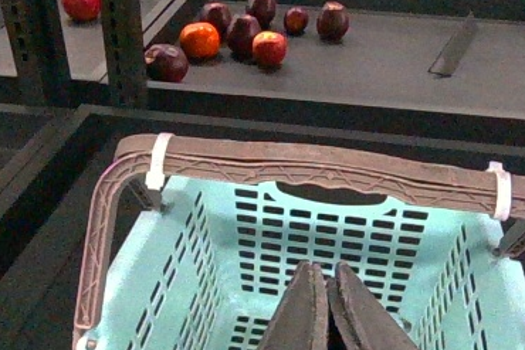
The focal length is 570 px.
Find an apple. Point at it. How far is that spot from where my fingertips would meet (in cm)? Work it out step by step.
Where the fingertips would meet: pixel (320, 276), depth: about 10.2 cm
Apple: pixel (268, 46), depth: about 119.3 cm
Ahead = object depth - fingertip depth = 119.3 - 10.2 = 109.1 cm
Right of the fingertips: about -1.2 cm
Down from the fingertips: about -25.6 cm
Straight-line distance = sqrt(ahead^2 + right^2 + down^2) = sqrt(109.1^2 + (-1.2)^2 + (-25.6)^2) = 112.1 cm
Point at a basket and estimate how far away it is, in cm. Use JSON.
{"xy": [193, 285], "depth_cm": 52.5}
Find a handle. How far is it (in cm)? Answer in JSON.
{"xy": [417, 183], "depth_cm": 32.4}
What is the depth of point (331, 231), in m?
0.569
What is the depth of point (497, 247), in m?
0.422
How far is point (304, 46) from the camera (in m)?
1.338
